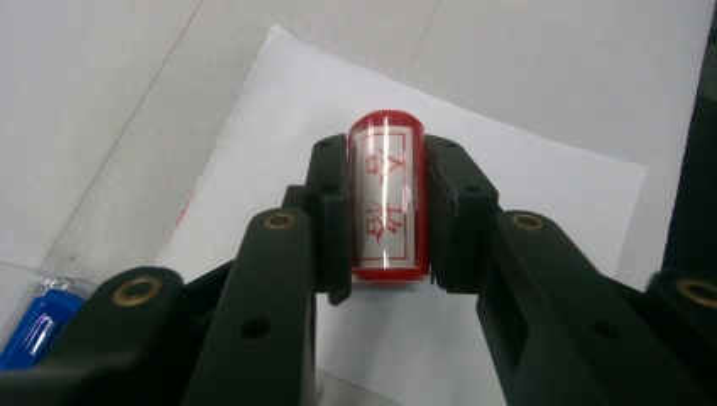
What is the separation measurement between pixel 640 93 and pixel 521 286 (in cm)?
12.8

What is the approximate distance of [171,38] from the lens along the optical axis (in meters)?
0.148

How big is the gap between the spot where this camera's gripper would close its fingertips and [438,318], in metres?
0.052

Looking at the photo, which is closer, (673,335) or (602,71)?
(673,335)

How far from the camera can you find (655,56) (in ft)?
0.488

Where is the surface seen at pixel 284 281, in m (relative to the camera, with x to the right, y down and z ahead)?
(-0.013, 0.013, 0.063)

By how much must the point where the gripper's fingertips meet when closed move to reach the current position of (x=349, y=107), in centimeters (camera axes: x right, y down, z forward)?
(-0.8, -3.2, 3.2)

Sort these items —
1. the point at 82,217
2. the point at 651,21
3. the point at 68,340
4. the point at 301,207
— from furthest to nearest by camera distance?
the point at 651,21 → the point at 82,217 → the point at 301,207 → the point at 68,340

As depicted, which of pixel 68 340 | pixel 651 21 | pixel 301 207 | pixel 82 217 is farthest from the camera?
pixel 651 21

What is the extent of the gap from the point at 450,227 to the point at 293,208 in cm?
3.6

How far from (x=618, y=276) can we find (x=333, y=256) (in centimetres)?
10.5

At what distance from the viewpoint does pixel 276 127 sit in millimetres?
137

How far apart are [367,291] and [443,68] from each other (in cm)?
9.2

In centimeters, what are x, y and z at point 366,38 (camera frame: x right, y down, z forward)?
(0.3, -6.7, 14.9)

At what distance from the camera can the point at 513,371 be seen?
0.071 meters

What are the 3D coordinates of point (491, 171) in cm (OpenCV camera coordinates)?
(4.9, -1.2, 13.6)

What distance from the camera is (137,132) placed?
0.138 meters

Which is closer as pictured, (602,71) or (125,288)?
(125,288)

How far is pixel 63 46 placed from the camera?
0.147 metres

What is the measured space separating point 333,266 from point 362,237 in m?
0.015

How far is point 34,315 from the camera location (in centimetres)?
10.5

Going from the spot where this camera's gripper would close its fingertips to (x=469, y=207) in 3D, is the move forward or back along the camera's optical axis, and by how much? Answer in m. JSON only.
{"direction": "back", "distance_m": 0.026}

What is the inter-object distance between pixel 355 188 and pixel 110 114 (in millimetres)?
105

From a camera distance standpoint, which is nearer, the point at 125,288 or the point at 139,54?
the point at 125,288

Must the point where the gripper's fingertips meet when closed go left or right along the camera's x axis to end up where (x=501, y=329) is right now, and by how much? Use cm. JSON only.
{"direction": "right", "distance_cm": 2.5}

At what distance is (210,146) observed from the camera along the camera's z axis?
13.7cm

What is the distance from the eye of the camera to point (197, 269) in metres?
0.126
